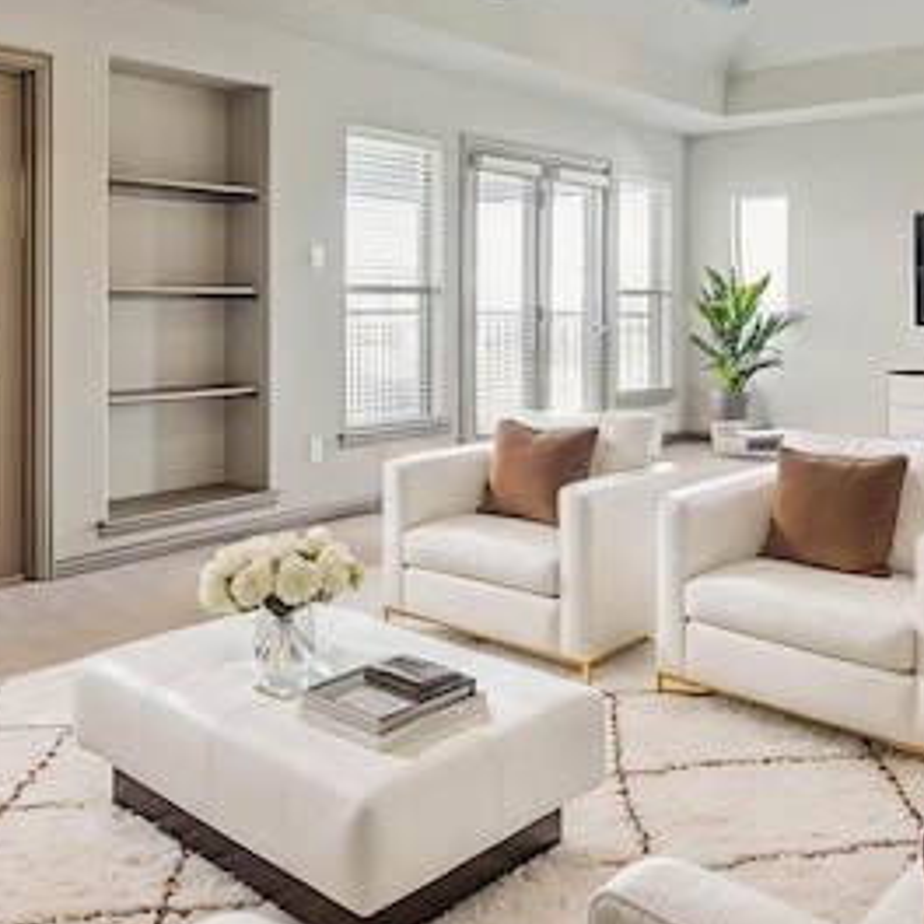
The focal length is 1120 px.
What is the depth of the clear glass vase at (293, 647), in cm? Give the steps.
Edges: (290, 610), (290, 699)
Physical size ≈ 20.4 cm
Apparent size = 699 - 610 = 89 px
Distance = focal length · physical size / apparent size = 1120 · 20.4 / 89 = 256.7 cm
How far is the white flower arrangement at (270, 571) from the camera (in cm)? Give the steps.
Edges: (198, 597), (362, 570)
Physical size ≈ 37.4 cm
Apparent size = √((362 - 198)² + (597 - 570)²) = 166 px
Distance = focal length · physical size / apparent size = 1120 · 37.4 / 166 = 252.3 cm
